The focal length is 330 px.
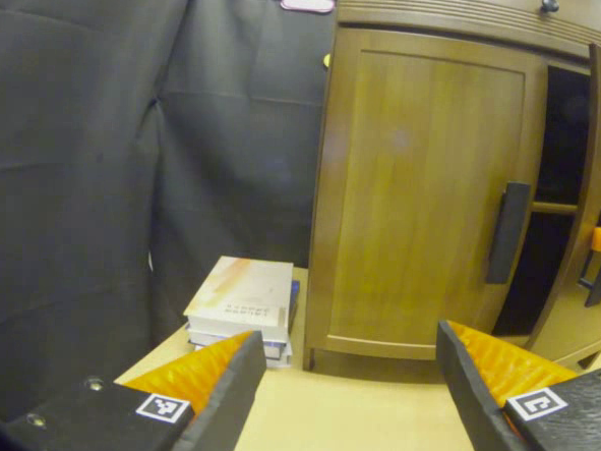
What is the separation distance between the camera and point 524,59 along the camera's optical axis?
0.09 metres

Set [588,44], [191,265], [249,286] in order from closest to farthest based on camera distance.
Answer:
1. [588,44]
2. [249,286]
3. [191,265]

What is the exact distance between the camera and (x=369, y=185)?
0.12 meters

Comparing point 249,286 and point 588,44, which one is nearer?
point 588,44

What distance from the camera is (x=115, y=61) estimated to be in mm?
221

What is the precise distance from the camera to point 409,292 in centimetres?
13.1

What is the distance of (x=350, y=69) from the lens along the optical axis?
10.8cm

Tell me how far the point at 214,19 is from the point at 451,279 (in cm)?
32.9

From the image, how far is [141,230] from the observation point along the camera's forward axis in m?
0.30

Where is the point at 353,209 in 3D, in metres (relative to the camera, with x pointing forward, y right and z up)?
(0.126, 0.021, 0.007)

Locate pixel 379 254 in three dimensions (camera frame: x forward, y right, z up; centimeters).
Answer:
(12.9, 3.2, -1.4)

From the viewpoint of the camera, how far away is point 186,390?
0.284ft

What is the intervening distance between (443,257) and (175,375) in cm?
11.3

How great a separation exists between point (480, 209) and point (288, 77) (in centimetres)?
23.1

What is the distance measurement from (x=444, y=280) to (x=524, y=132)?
0.248 feet

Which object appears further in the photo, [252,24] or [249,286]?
[252,24]

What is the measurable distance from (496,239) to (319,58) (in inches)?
9.75

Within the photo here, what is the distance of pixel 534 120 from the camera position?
9.4 cm

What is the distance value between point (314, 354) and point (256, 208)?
168 millimetres

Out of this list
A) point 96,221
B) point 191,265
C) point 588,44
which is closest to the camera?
point 588,44

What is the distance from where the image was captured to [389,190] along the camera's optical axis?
0.392 feet

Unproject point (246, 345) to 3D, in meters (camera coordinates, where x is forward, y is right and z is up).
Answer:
(0.121, -0.022, -0.055)

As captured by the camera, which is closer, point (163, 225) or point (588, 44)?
point (588, 44)
